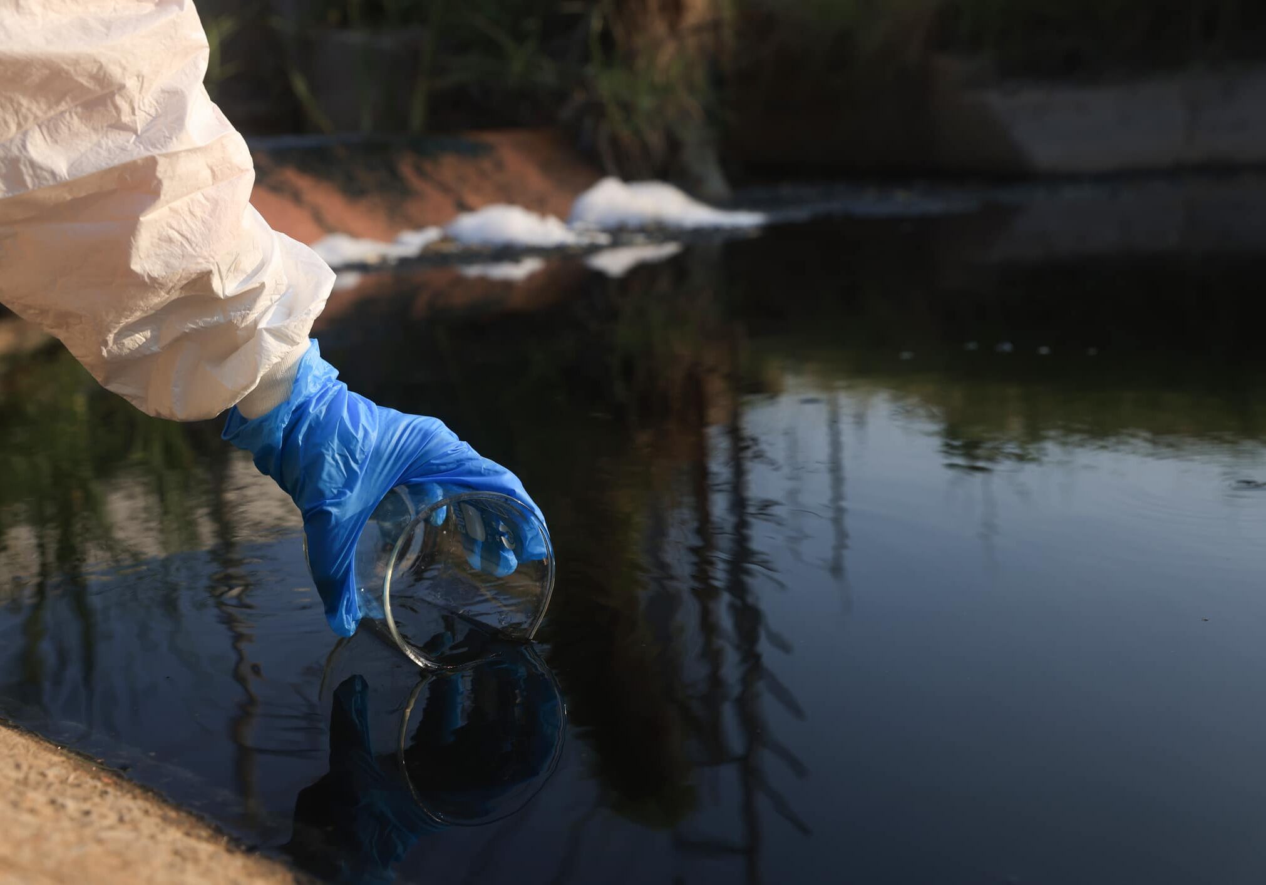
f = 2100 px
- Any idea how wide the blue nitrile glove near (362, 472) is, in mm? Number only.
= 114
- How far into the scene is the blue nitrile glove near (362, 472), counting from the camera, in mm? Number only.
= 1066
